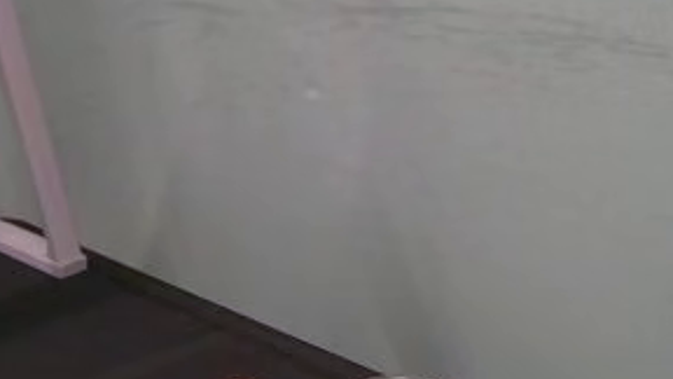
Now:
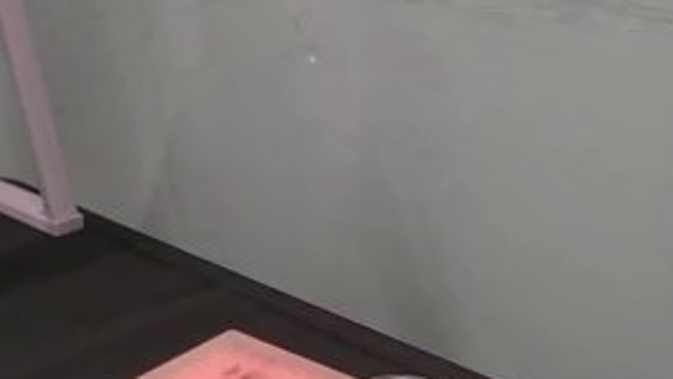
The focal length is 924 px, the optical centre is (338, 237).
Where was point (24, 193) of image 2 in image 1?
[28, 234]
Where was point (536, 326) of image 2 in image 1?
[539, 357]
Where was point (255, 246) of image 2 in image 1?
[258, 278]
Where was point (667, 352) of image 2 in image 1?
out of view
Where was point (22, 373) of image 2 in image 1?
out of view
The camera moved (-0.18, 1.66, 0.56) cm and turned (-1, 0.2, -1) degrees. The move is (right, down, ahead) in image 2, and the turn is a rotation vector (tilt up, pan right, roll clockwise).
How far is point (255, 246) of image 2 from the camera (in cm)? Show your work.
In image 1: (258, 278)
Lens distortion: small
Corrected for the turn = (258, 278) rotated by (1, -0.2, 1) degrees = (254, 260)
Parallax in y = 260 - 246 = 14 px
Pixels from centre = 260 - 237 = 23 px
Depth = (focal length * move down - pixels from centre * move ahead) / parallax = (924 * 1.66 - 23 * 0.56) / 14 = (1533.84 - 12.88) / 14 = 1520.96 / 14 = 108.6 cm
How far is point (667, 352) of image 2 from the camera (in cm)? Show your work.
In image 1: out of view, so can't triangulate
Estimated depth ≈ 75.5 cm
